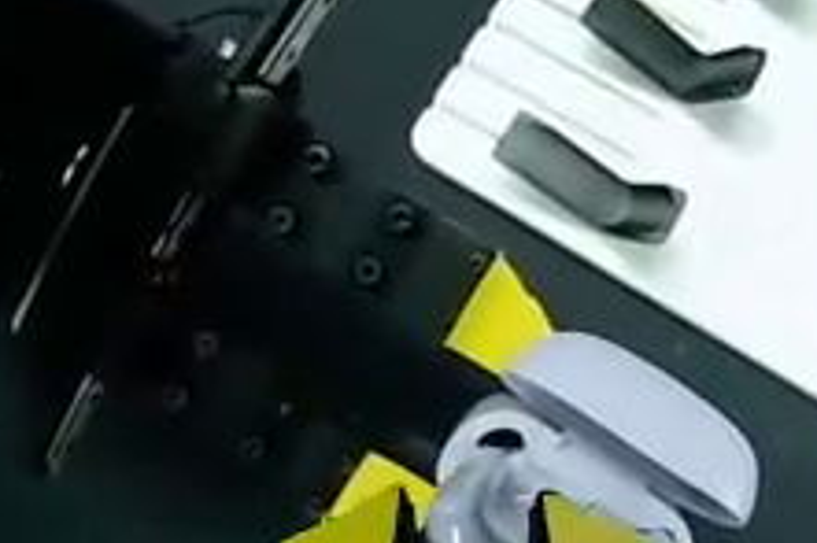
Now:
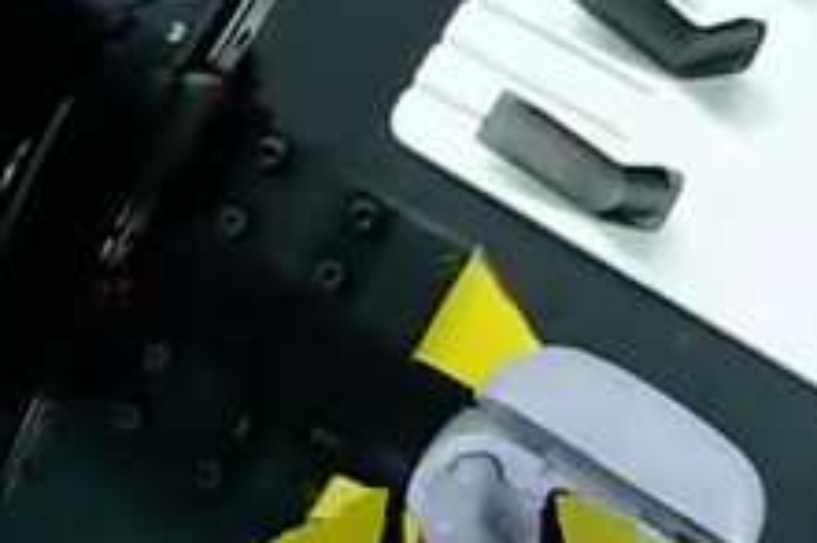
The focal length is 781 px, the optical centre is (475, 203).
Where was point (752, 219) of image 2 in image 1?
[752, 236]
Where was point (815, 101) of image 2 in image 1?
[812, 124]
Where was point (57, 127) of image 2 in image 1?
[118, 132]
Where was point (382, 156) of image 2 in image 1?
[405, 170]
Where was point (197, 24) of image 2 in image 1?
[248, 41]
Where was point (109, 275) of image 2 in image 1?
[159, 268]
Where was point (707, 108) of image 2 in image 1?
[710, 131]
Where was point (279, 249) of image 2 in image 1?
[321, 248]
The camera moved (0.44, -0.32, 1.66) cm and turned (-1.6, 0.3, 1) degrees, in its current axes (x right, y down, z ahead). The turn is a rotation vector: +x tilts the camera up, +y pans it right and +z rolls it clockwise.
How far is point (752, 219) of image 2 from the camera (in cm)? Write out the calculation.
Same point in image 1: (752, 236)
Lens distortion: too large to triangulate
Estimated depth ≈ 26.8 cm
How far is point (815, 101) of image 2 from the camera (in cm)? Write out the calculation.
Same point in image 1: (812, 124)
Lens distortion: too large to triangulate
Estimated depth ≈ 27.2 cm
